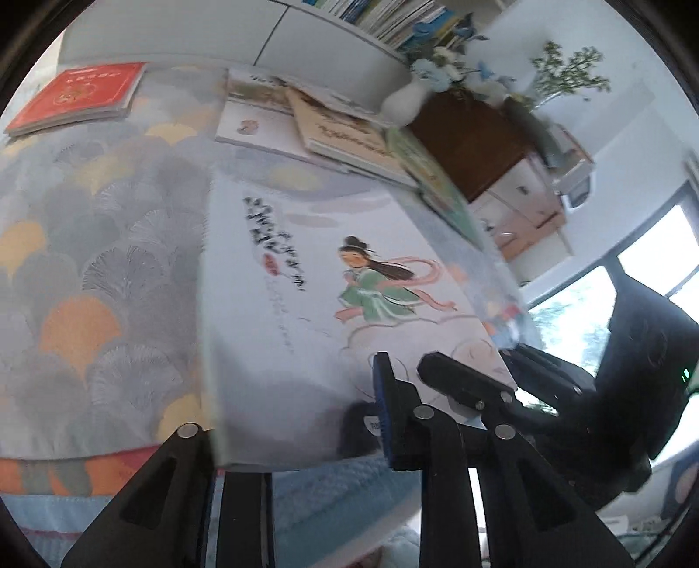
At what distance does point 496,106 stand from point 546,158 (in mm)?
204

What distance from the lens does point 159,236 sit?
0.474ft

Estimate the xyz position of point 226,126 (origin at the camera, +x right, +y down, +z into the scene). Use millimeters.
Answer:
(-130, -179, 231)

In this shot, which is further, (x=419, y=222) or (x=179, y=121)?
(x=419, y=222)

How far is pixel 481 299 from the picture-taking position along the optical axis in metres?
0.363

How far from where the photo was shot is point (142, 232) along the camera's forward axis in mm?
138

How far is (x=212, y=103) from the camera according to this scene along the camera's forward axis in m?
0.245

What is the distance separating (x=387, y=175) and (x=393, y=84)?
50.0 centimetres

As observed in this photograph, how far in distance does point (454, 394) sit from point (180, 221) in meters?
0.208

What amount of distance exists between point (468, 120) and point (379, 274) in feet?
2.207

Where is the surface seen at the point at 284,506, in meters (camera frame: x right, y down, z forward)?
(-0.034, 0.119, 0.110)

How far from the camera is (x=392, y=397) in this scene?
0.297 feet

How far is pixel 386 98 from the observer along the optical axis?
0.574 m

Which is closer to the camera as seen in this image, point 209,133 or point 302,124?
point 209,133

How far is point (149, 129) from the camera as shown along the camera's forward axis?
17.2cm

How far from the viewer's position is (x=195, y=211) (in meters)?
0.169

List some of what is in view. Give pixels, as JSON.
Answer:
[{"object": "red book", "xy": [78, 98]}]

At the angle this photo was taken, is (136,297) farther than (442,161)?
No
